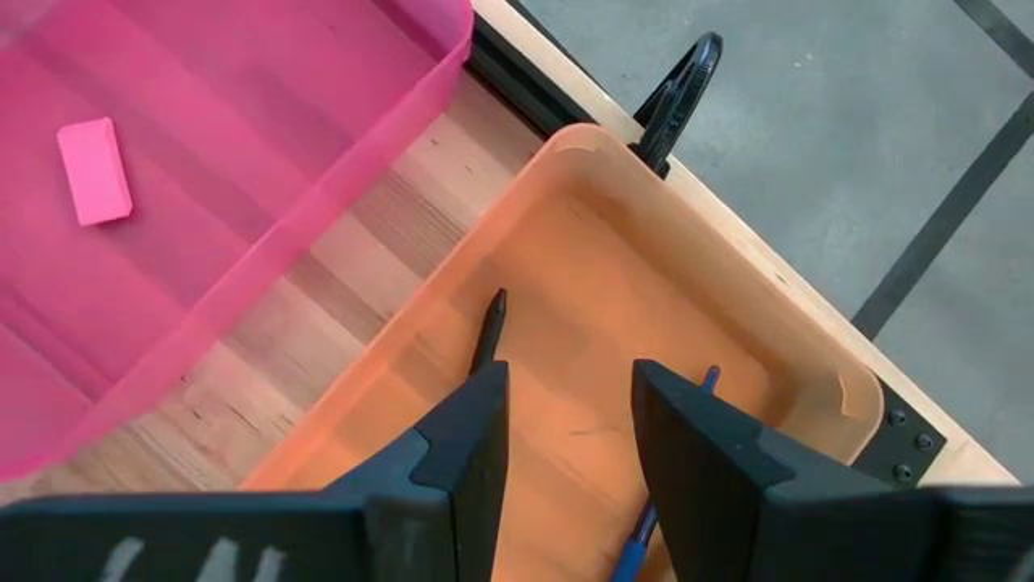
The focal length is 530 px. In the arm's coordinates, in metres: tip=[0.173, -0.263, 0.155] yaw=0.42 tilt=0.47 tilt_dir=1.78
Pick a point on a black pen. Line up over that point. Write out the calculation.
Black pen: at (485, 332)
Where the gripper would land: (511, 358)
Error right in the image ≈ -0.014 m
Error up in the image ≈ 0.013 m
Image right, in the arm's axes = (cos(yaw), sin(yaw)) = (cos(0.42), sin(0.42)) = (0.913, 0.408)
Image up, in the arm's axes = (-sin(yaw), cos(yaw)) = (-0.408, 0.913)
Move = error right · image right + error up · image up = -0.014 · (0.913, 0.408) + 0.013 · (-0.408, 0.913) = (-0.018, 0.006) m
Target = tip + move = (0.173, -0.263) + (-0.018, 0.006) = (0.155, -0.257) m
Distance to move = √((-0.018)² + 0.006²) = 0.019 m
Lined up to begin with (within 0.02 m)? 0.019 < 0.02, so yes
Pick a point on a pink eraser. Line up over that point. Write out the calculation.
Pink eraser: at (94, 170)
Where the gripper would land: (511, 358)
Error right in the image ≈ -0.202 m
Error up in the image ≈ 0.088 m
Image right, in the arm's axes = (cos(yaw), sin(yaw)) = (cos(0.42), sin(0.42)) = (0.913, 0.408)
Image up, in the arm's axes = (-sin(yaw), cos(yaw)) = (-0.408, 0.913)
Move = error right · image right + error up · image up = -0.202 · (0.913, 0.408) + 0.088 · (-0.408, 0.913) = (-0.220, -0.002) m
Target = tip + move = (0.173, -0.263) + (-0.220, -0.002) = (-0.047, -0.265) m
Distance to move = √((-0.220)² + (-0.002)²) = 0.220 m
Lined up to begin with (within 0.02 m)? 0.220 ≥ 0.02, so no
